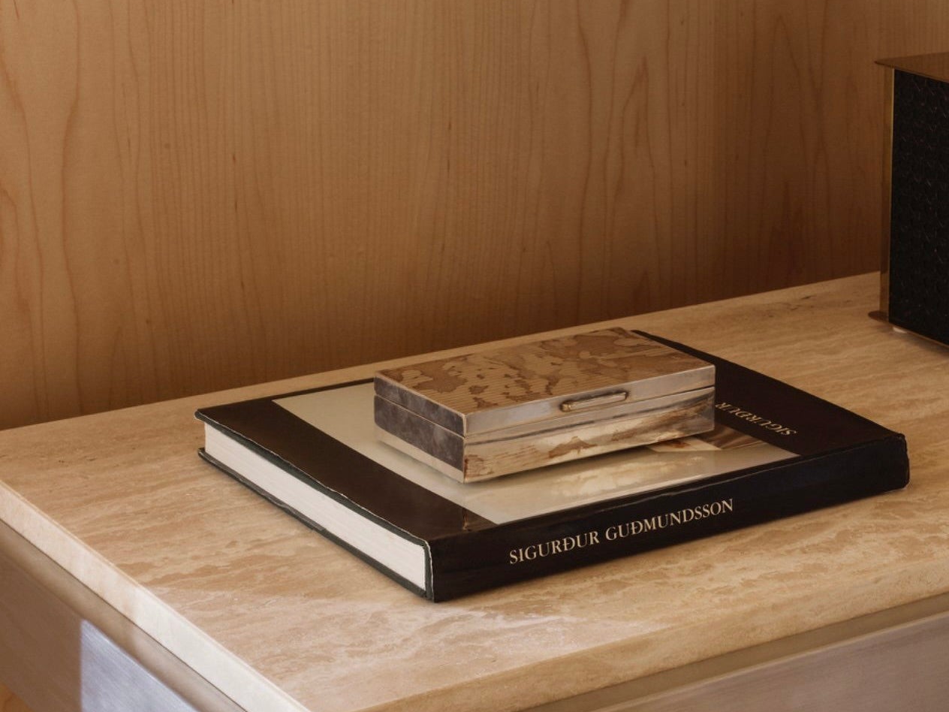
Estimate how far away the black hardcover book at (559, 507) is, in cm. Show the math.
Endpoints: (271, 503), (882, 426)
Physical size ≈ 33.9 cm
Apparent size = √((882 − 271)² + (503 − 426)²) = 616 px
Focal length ≈ 3290 px
Depth = focal length × physical size / apparent size = 3290 × 33.9 / 616 = 181.1 cm
